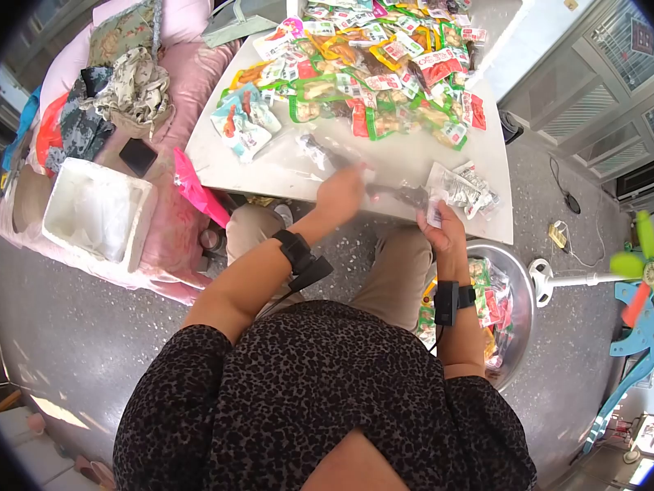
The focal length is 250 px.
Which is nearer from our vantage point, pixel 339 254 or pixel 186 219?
pixel 186 219

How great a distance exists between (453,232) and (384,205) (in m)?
0.13

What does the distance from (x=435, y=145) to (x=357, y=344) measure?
0.47 meters

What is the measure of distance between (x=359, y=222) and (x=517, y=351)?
94.8 centimetres

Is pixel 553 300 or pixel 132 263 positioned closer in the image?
pixel 132 263

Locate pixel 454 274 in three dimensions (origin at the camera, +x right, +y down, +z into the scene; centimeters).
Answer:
(21.1, 4.8, 37.5)

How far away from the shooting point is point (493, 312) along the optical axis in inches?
32.62

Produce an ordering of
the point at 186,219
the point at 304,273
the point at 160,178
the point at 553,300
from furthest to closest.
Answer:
the point at 553,300 > the point at 186,219 > the point at 160,178 > the point at 304,273

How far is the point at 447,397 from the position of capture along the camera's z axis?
194 millimetres

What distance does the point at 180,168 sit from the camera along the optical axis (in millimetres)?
460

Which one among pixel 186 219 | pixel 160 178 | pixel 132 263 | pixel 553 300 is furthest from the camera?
pixel 553 300

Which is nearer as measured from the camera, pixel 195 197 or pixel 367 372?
pixel 367 372

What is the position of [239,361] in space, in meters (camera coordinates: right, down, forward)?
(-0.076, 0.100, 0.191)

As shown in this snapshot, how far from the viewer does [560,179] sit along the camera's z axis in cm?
107.4

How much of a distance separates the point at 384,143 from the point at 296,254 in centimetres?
31.7

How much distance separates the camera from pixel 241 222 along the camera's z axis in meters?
0.47

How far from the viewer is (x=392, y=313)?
1.585ft

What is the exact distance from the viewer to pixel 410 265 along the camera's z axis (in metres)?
0.48

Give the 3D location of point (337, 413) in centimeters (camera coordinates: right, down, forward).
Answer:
(0.7, 13.5, 16.9)

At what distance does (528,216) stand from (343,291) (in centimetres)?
108.1

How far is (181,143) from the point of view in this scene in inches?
21.30

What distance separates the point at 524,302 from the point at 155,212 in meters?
1.39

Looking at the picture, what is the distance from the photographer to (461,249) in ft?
1.24
